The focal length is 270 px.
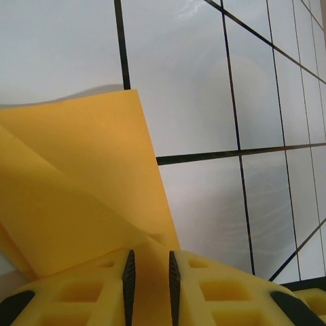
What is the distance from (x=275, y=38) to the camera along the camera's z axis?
0.277 meters

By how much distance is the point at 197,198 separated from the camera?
5.73 inches

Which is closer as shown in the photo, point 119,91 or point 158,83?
point 119,91

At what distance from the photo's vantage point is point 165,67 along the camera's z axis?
0.135 metres

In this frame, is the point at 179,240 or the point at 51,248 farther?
the point at 179,240

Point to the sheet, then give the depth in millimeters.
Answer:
[69, 184], 86 millimeters

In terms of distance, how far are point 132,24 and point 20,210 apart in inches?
3.61

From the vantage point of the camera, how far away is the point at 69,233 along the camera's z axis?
8.4 centimetres

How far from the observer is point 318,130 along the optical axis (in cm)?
38.3

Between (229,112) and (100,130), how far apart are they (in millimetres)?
111

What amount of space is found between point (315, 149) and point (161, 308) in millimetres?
338

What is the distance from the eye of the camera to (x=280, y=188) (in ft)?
0.804

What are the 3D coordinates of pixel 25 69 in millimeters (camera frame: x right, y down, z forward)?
(-43, -29, 81)

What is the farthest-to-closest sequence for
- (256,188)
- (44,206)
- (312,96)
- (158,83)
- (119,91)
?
(312,96)
(256,188)
(158,83)
(119,91)
(44,206)

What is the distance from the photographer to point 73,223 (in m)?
0.086

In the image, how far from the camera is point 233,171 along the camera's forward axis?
0.180m

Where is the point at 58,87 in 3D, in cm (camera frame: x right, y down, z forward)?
(-3.5, -2.6, 8.9)

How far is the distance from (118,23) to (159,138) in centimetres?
5.3
